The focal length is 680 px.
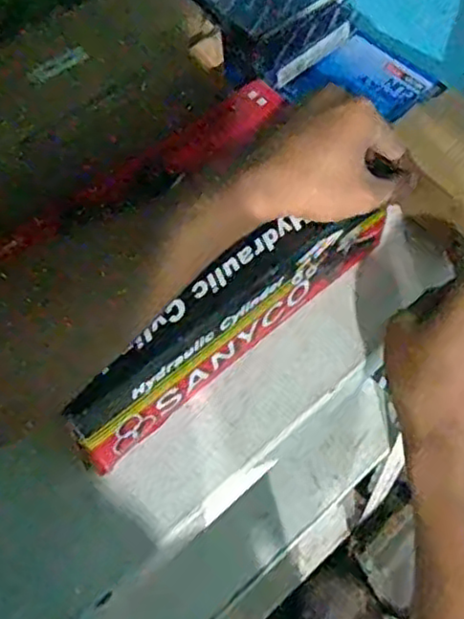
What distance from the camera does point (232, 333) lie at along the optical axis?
45.0 cm

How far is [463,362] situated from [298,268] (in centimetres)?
13.2

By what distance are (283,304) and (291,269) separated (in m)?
0.035

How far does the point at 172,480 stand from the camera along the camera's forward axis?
0.456 m

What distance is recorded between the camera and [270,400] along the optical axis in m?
0.476

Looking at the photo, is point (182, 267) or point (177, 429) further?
point (177, 429)

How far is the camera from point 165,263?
405mm

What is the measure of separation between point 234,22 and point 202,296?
242mm

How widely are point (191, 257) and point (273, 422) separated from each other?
134 millimetres

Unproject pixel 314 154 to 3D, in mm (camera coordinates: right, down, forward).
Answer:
(51, -97, 414)

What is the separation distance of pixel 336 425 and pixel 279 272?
21.18 inches

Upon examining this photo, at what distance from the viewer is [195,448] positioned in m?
0.466

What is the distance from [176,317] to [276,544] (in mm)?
535

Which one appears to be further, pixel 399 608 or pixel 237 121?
pixel 399 608

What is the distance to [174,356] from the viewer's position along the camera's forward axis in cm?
42.9

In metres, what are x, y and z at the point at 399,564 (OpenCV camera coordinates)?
(0.295, 0.445, 1.221)

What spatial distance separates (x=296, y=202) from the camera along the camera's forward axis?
0.421m

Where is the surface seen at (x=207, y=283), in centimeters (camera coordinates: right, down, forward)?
(-1.6, -1.7, 43.7)

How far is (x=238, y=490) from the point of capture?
473mm

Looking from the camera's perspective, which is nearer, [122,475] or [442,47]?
[122,475]

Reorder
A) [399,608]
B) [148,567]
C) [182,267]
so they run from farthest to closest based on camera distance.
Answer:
1. [399,608]
2. [148,567]
3. [182,267]

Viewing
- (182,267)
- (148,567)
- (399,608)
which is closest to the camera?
(182,267)

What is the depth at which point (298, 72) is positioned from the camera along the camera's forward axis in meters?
0.548
